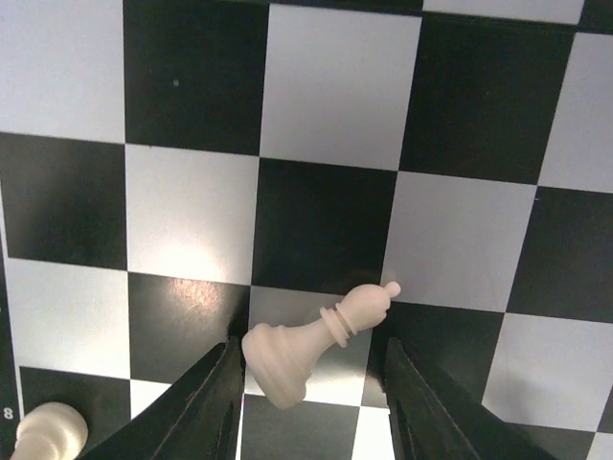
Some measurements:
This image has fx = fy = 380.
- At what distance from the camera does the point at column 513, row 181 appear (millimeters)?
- 84 mm.
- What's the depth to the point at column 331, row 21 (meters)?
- 0.078 m.
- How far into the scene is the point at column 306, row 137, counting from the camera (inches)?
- 3.3 in.
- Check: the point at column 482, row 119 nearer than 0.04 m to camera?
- No.
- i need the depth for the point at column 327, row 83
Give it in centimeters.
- 8.1 cm.
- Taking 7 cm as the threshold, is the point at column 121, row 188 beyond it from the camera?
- Yes.
